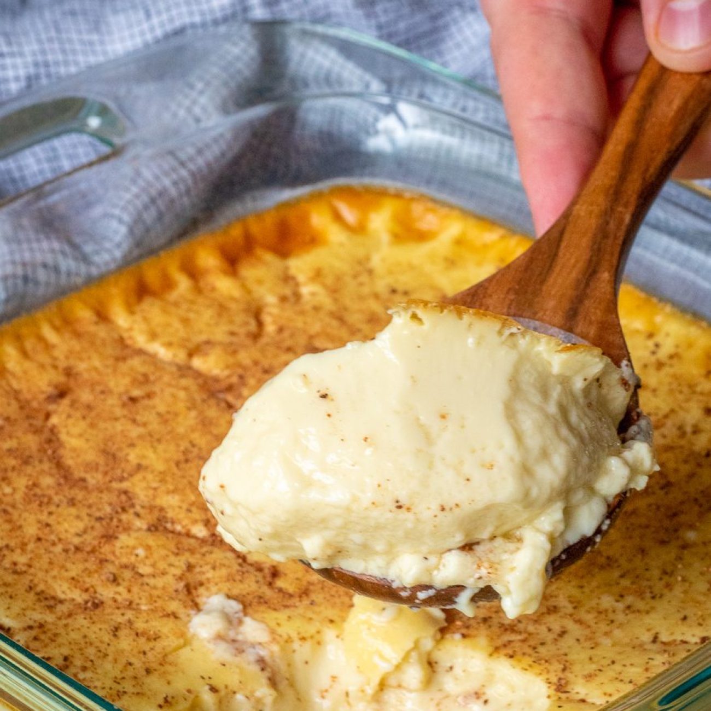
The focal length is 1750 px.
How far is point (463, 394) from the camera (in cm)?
35.1
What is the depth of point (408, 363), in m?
0.35
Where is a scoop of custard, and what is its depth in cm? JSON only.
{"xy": [431, 454], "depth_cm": 34.7}
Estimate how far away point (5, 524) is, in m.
0.43
